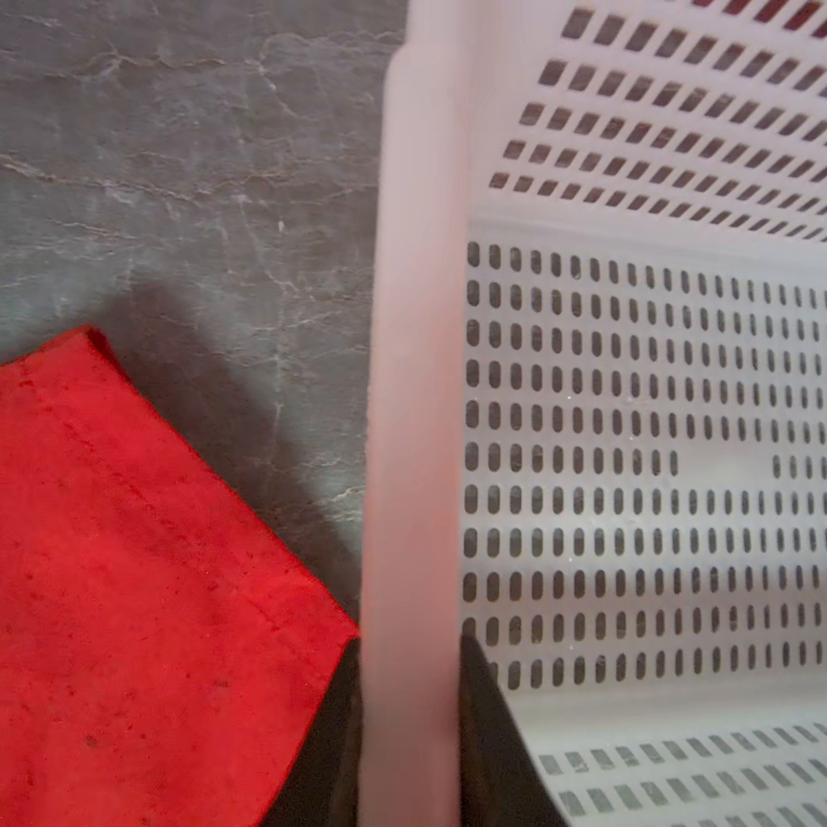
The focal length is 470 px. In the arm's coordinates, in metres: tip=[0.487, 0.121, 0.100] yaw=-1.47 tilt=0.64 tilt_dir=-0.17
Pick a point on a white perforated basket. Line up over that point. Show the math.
White perforated basket: pixel (721, 357)
Spot straight below the gripper: (395, 668)
Gap right in the picture ≈ 0.176 m
Gap up in the picture ≈ 0.088 m
Picture right, in the arm's axes = (cos(yaw), sin(yaw)) = (cos(-1.47), sin(-1.47)) = (0.101, -0.995)
Picture up, in the arm's axes = (-sin(yaw), cos(yaw)) = (0.995, 0.101)
Move = gap right * picture right + gap up * picture up = 0.176 * (0.101, -0.995) + 0.088 * (0.995, 0.101) = (0.105, -0.166) m
Target = tip + move = (0.487, 0.121) + (0.105, -0.166) = (0.592, -0.045) m
Length of the move = sqrt(0.105^2 + (-0.166)^2) = 0.196 m
Lined up before the move (within 0.02 m)? 0.196 >= 0.02, so no
